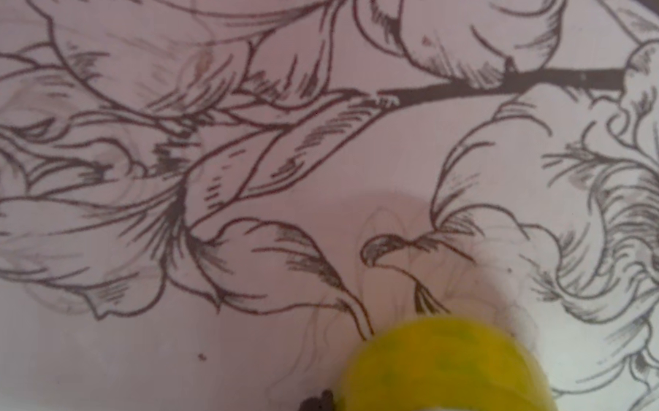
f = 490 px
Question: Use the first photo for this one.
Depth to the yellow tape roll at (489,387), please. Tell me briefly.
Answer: 3.3 inches, roughly.

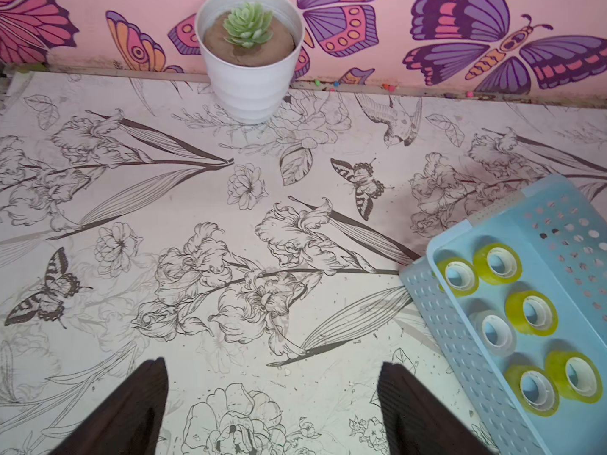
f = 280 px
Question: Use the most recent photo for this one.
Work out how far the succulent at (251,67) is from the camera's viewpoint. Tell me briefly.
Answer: I'd estimate 11.9 inches.

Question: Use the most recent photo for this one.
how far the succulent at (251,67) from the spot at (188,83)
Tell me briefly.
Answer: It comes to 7.2 inches.

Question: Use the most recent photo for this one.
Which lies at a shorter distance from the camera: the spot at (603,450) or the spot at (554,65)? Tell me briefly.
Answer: That would be the spot at (603,450).

